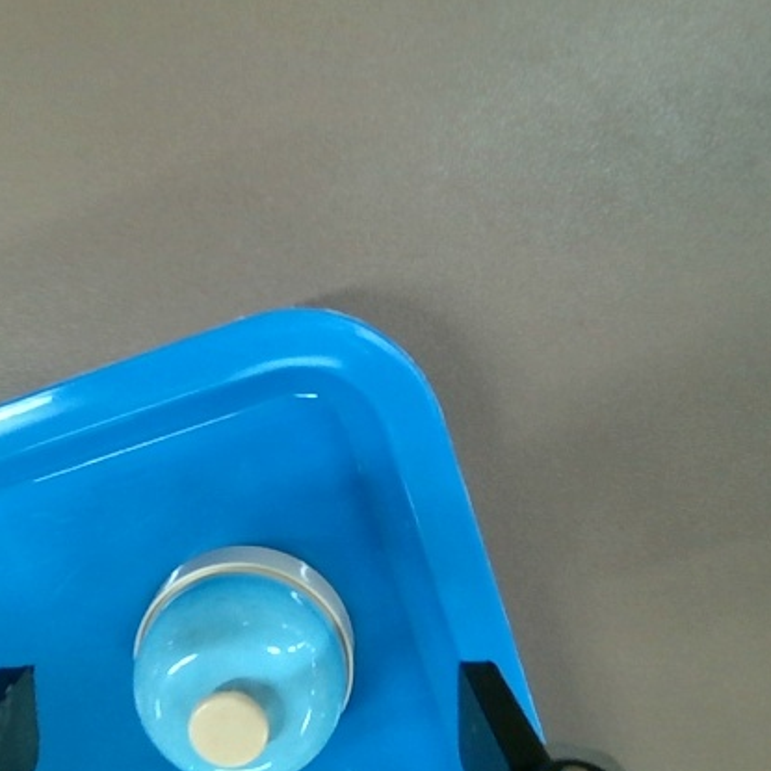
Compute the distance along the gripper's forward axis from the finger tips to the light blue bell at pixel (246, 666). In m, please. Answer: 0.017
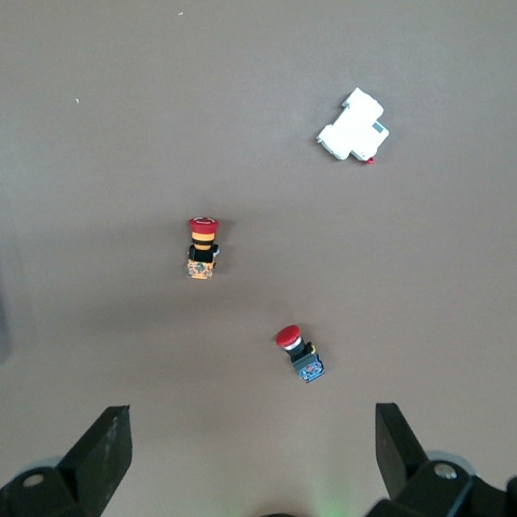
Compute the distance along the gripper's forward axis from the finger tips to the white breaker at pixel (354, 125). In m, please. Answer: 0.362
